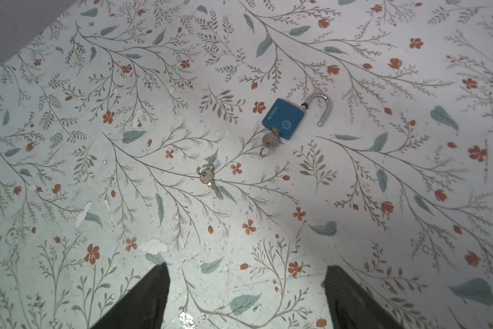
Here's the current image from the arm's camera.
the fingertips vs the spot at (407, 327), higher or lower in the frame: Higher.
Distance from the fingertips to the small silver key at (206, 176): 14.7 cm.
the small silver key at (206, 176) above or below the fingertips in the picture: Above.
